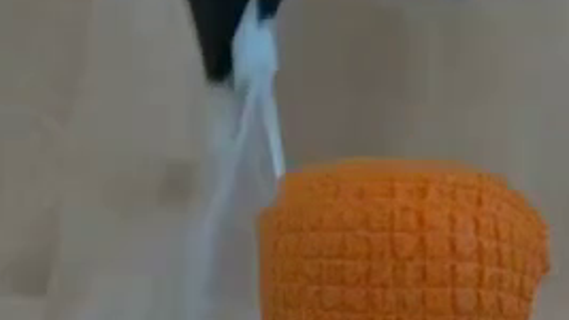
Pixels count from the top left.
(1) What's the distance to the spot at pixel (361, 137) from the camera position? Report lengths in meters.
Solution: 0.329 m
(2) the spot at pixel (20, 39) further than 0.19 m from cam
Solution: Yes
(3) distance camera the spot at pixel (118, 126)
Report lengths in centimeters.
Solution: 32.6 cm
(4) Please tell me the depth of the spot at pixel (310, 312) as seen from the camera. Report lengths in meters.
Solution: 0.079 m
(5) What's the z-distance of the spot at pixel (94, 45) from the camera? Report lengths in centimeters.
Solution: 34.4 cm
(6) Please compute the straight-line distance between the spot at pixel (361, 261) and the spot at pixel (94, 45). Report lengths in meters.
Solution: 0.292 m
